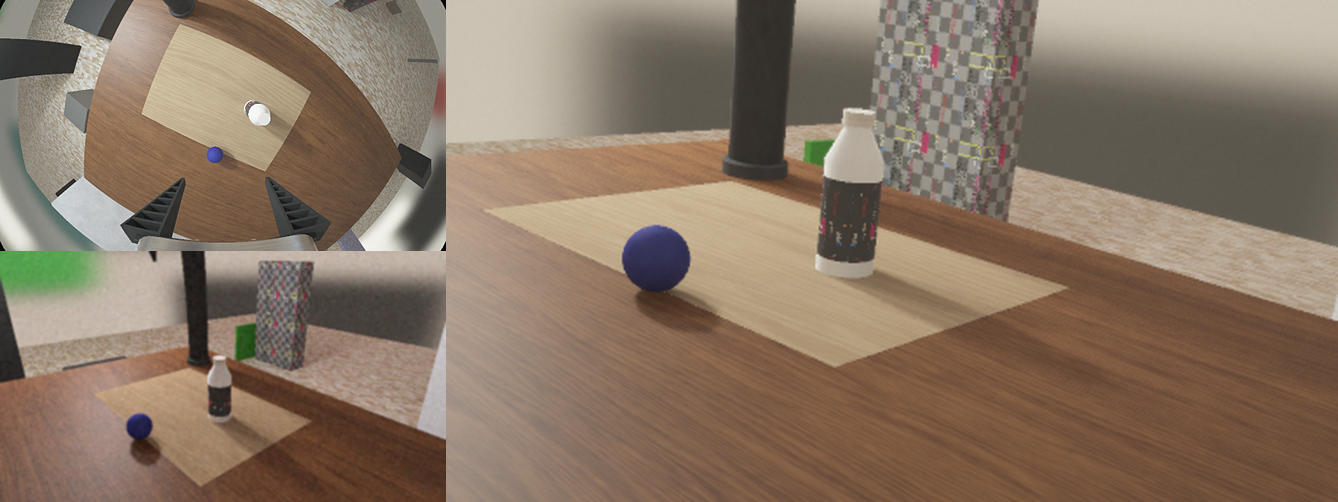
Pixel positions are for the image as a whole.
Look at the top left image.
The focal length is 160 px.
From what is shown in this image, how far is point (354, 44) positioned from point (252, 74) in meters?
1.661

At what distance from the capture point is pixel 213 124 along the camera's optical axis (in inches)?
20.55

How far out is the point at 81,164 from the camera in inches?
60.11

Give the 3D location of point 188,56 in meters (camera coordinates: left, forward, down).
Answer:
(0.111, 0.463, -0.222)

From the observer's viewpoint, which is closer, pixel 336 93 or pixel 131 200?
pixel 336 93

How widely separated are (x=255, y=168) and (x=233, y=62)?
0.386 metres

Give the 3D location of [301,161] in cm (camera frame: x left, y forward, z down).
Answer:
(-31.2, 55.9, 14.0)

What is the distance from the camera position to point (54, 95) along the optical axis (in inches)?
49.74

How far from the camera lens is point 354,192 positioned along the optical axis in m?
0.624

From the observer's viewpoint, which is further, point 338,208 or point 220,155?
point 338,208

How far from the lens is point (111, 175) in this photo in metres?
0.591

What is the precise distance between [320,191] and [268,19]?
0.765 meters

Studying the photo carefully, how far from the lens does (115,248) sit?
0.420 metres

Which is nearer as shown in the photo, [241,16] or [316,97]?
[241,16]

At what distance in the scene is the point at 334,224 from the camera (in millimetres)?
694

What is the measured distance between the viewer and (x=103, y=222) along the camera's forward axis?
489 mm

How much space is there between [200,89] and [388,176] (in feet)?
4.394
